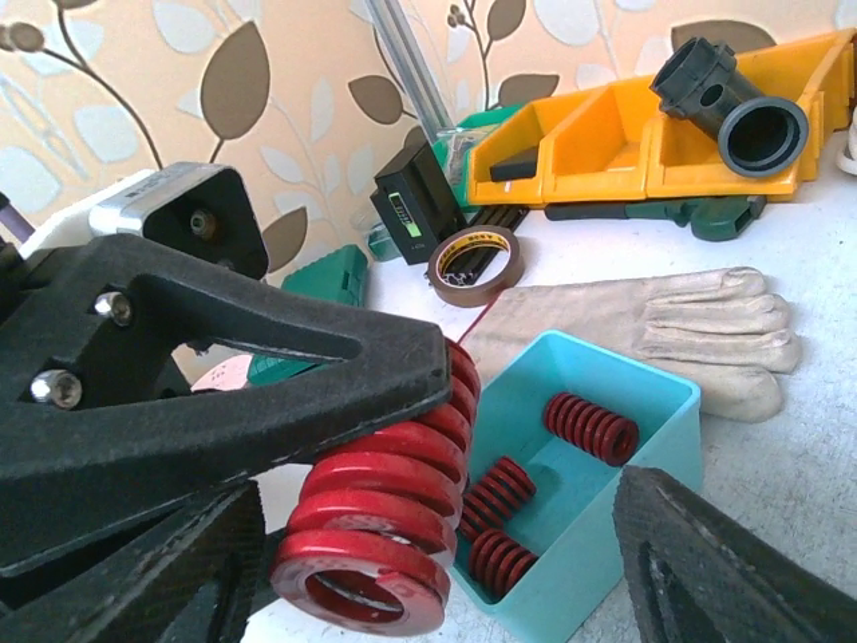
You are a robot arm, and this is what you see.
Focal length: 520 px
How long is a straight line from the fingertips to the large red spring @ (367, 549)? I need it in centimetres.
Close to 2.3 cm.
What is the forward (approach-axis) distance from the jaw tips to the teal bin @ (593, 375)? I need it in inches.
The teal bin @ (593, 375) is 7.7 in ahead.
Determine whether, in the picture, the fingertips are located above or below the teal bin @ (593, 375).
The fingertips appear below the teal bin @ (593, 375) in the picture.
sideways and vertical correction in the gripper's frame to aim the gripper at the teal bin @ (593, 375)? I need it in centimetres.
Aligning the claw with the teal bin @ (593, 375) in the end effector's frame takes 9.8 cm to the right and 10.0 cm down.
